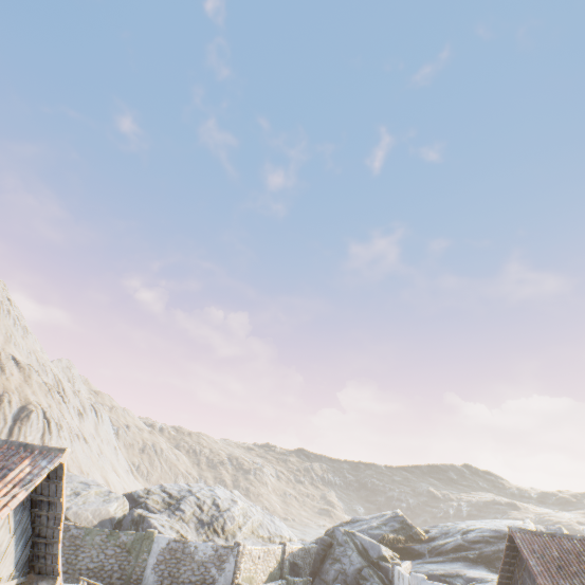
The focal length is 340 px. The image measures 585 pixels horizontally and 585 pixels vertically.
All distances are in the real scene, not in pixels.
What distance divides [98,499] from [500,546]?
1326 inches

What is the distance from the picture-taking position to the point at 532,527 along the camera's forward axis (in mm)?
30777

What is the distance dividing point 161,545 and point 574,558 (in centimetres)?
2325

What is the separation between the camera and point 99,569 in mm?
21536

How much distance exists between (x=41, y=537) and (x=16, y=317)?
87.4m

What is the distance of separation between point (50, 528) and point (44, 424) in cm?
5145

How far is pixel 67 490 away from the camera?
26.7 metres

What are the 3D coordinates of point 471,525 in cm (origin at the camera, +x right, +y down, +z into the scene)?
(1838, 2382, 3360)

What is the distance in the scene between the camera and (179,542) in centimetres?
2263

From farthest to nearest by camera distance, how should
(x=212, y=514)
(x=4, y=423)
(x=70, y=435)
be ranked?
(x=70, y=435) → (x=4, y=423) → (x=212, y=514)

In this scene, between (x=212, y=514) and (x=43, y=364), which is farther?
(x=43, y=364)

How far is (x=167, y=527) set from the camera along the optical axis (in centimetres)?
2569

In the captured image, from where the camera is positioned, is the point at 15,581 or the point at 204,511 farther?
the point at 204,511

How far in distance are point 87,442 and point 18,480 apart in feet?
215

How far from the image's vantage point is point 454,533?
3233cm

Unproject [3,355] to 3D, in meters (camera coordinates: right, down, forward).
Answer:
(-48.21, 10.73, 58.65)

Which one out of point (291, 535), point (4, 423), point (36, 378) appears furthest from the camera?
point (36, 378)

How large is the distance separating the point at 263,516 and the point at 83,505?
63.1 ft

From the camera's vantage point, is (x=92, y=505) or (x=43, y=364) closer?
(x=92, y=505)

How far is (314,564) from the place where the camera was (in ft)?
93.9

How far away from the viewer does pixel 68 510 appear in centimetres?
2445

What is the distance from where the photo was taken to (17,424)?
153ft

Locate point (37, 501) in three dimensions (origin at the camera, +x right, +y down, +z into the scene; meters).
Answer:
(-6.49, 5.38, 8.87)
